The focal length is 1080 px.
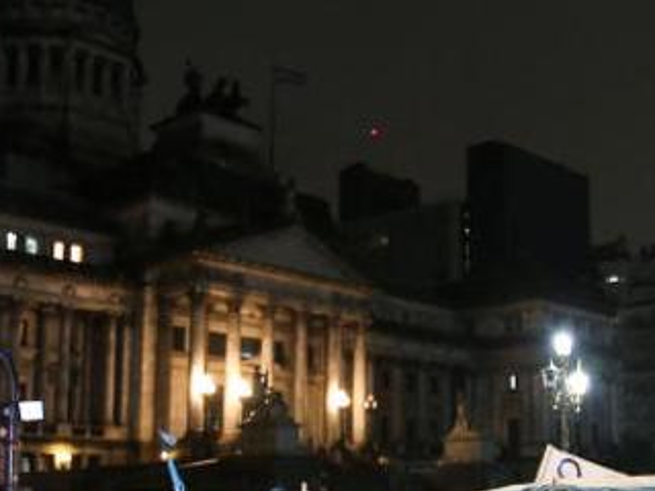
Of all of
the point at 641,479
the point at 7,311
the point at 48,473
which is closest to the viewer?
the point at 641,479

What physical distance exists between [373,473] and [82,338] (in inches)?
903

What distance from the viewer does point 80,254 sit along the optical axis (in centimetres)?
6475

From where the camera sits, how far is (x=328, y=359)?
229 ft

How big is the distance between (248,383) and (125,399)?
7.54 meters

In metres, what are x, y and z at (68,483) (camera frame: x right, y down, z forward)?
(-11.04, 10.20, 45.83)

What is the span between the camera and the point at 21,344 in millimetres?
59842

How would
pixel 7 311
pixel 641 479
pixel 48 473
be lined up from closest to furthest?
pixel 641 479, pixel 48 473, pixel 7 311

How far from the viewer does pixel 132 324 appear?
211ft

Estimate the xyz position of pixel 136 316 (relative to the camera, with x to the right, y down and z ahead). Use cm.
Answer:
(-1128, 424, 6427)

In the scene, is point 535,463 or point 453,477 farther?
point 535,463

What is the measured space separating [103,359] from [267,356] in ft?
33.6

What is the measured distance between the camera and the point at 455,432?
1975 inches

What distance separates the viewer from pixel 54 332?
201ft

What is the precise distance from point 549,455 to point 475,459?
3661 cm

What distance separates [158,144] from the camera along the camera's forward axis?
259 ft

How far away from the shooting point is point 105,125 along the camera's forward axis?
77443 millimetres

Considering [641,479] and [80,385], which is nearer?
[641,479]

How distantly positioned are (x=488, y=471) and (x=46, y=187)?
35892 mm

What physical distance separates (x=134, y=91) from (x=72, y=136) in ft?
24.6

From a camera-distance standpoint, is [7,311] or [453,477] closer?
[453,477]

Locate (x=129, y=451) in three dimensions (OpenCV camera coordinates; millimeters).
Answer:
(-11144, 11657, 60765)

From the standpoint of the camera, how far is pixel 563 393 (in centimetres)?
3590
